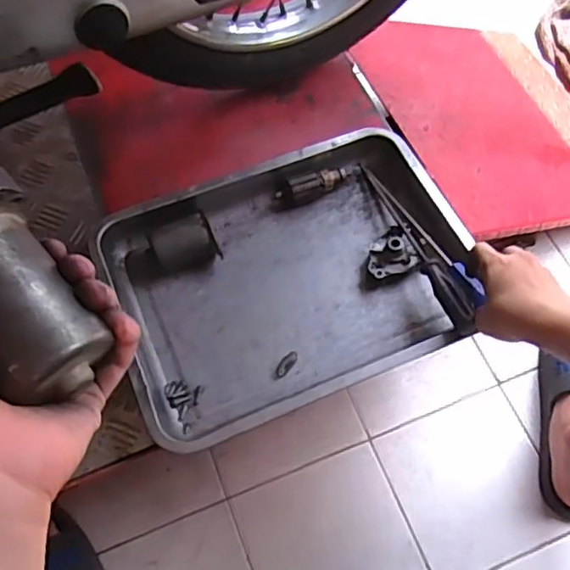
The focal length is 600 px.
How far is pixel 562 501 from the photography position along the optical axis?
75.1 centimetres

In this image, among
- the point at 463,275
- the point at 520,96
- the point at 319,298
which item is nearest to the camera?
the point at 463,275

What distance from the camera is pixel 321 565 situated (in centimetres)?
72.8

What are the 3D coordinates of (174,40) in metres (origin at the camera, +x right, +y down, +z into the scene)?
(-0.120, -0.265, 0.649)

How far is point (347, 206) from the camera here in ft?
2.422

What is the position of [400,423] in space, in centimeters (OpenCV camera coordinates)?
(15.5, 18.5, 80.0)

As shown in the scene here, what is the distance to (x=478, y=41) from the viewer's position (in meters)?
1.032

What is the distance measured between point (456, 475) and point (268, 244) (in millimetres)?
386

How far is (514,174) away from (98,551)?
0.736 metres

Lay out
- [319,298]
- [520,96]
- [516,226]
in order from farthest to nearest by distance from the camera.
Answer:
1. [520,96]
2. [516,226]
3. [319,298]

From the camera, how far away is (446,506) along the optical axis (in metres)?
0.759

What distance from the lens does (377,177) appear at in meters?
0.745

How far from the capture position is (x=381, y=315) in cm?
66.4

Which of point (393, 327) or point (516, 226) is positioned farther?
point (516, 226)

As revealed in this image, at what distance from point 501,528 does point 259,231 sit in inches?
18.74

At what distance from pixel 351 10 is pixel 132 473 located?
64.1 centimetres

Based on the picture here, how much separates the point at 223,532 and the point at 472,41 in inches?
34.52

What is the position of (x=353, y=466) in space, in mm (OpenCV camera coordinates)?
(88, 236, 776)

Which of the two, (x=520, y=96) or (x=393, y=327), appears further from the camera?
(x=520, y=96)

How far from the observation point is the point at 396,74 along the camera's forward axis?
0.867 meters

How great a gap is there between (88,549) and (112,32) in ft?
1.896

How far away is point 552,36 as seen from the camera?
1073mm

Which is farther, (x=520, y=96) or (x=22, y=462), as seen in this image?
(x=520, y=96)
